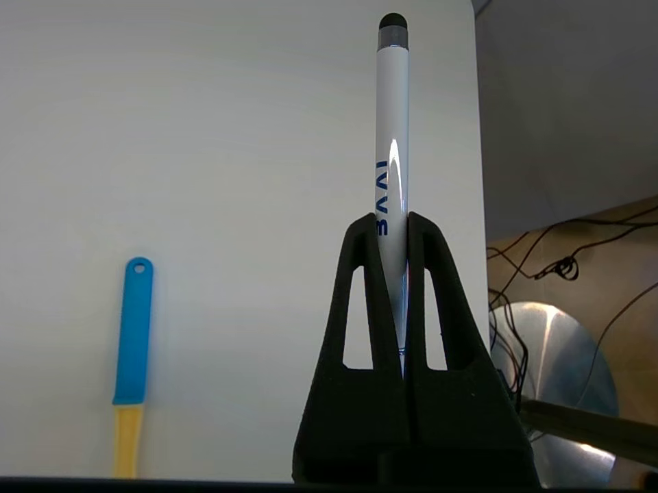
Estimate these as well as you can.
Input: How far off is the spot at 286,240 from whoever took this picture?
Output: around 33.7 centimetres
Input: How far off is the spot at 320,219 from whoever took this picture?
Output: around 34.8 centimetres
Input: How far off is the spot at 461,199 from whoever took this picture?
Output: around 38.6 centimetres
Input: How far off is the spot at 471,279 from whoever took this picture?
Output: around 37.3 centimetres
